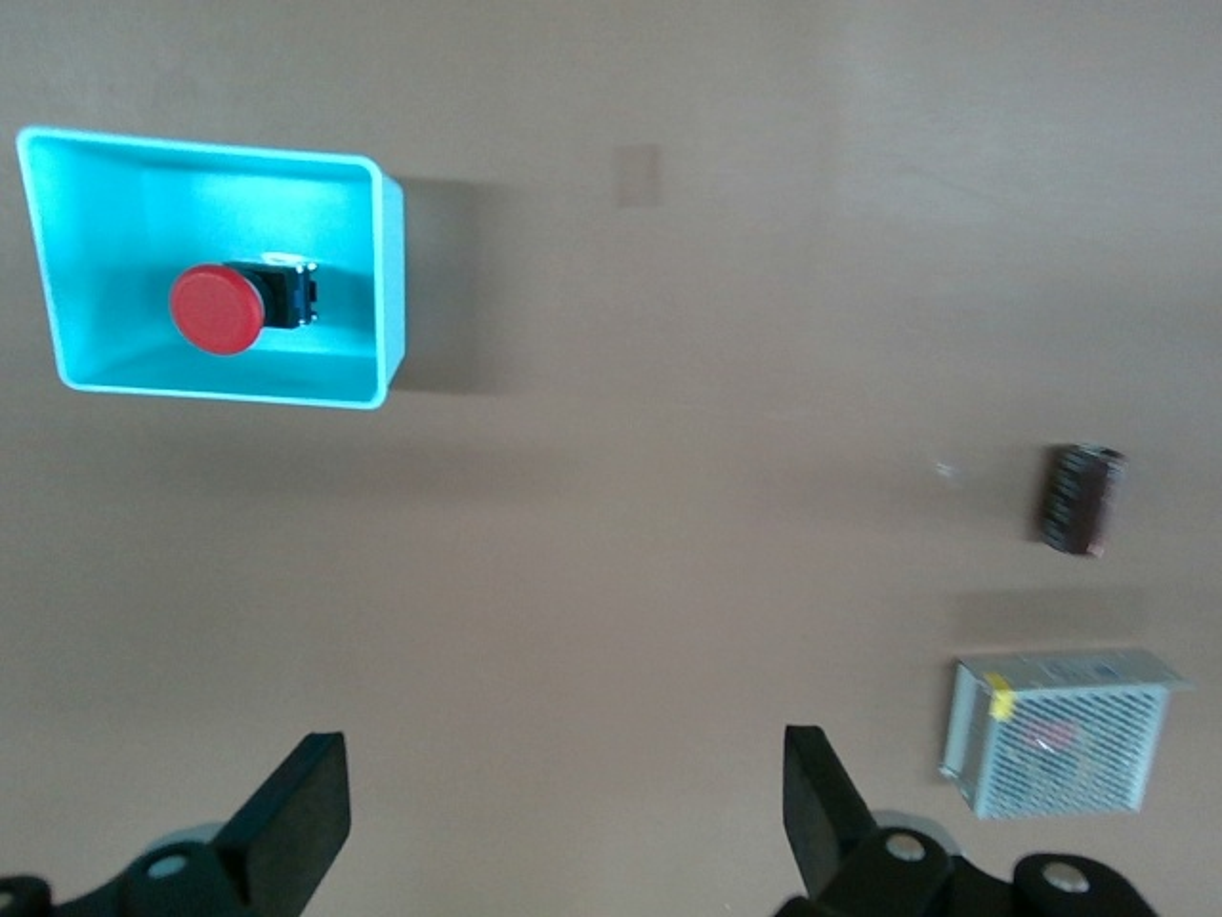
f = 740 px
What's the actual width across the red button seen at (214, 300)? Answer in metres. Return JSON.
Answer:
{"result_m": 0.037}
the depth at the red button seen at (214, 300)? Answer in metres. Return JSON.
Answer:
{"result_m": 0.310}
